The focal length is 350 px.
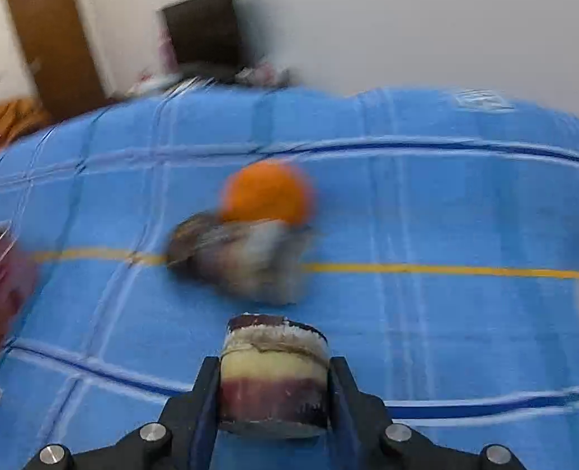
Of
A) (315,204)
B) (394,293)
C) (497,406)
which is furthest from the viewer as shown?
(315,204)

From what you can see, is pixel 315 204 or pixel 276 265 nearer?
pixel 276 265

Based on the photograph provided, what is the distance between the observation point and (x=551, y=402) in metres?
0.10

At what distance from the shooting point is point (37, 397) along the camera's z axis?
128 mm

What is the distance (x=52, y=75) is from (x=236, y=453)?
4525 mm

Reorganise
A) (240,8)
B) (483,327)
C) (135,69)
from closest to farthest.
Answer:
1. (483,327)
2. (240,8)
3. (135,69)

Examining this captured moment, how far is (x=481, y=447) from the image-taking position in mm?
99

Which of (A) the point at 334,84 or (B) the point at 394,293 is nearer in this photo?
(B) the point at 394,293

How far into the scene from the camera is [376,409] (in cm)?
8.0

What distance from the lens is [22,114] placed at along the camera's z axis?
2.55 metres

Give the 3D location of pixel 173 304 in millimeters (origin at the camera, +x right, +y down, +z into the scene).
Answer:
(-62, 36, 173)

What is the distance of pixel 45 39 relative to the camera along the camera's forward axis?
2775 mm

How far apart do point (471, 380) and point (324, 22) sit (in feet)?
4.68

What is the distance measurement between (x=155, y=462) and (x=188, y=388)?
78mm

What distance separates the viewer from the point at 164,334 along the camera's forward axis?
0.16m

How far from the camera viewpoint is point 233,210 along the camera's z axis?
18.5cm

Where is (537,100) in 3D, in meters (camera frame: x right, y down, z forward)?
(0.735, -0.426, 0.769)

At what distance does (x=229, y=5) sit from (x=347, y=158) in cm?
155.9

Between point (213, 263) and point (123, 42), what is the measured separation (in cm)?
358.6

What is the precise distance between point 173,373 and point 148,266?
7.9cm

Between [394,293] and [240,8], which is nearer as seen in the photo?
[394,293]

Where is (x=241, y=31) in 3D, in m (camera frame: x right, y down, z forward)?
(-0.212, -0.979, 1.422)

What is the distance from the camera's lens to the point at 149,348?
0.15m
